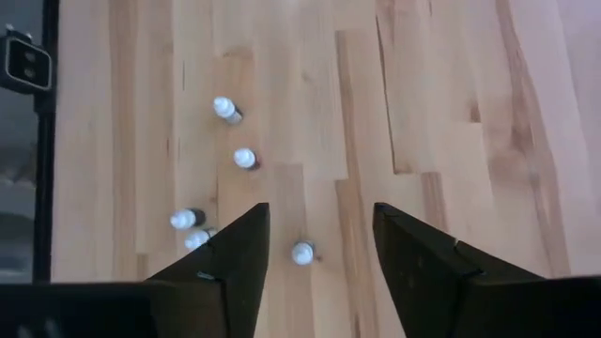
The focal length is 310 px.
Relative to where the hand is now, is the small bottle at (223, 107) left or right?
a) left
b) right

a) left

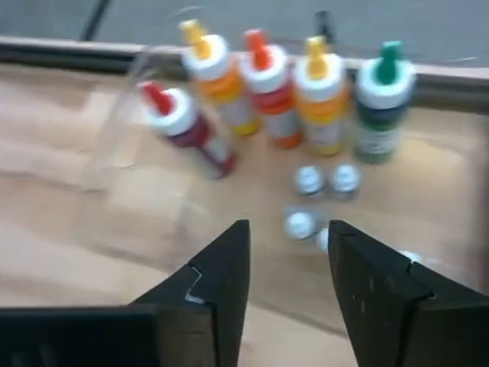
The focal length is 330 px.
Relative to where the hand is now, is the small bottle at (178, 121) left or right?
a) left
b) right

a) left

